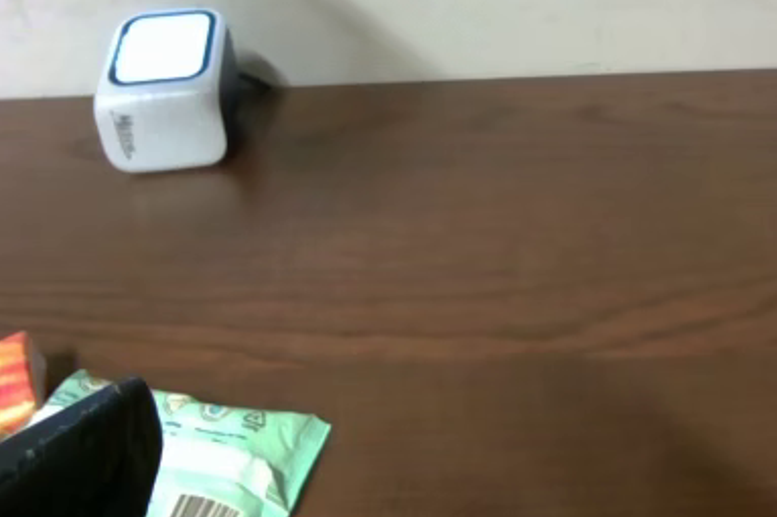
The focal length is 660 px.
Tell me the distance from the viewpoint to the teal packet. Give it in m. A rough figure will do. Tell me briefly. The teal packet sits about 0.25 metres away.
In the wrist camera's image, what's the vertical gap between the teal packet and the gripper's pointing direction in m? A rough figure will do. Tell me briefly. Just 0.12 metres down.
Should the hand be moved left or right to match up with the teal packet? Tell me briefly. The teal packet? left.
